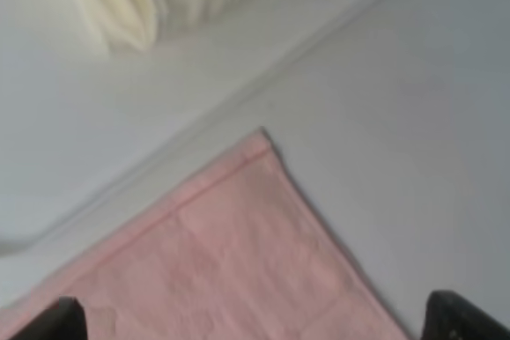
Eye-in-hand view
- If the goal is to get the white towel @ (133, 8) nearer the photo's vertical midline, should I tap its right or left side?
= left
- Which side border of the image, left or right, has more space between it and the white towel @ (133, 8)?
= right
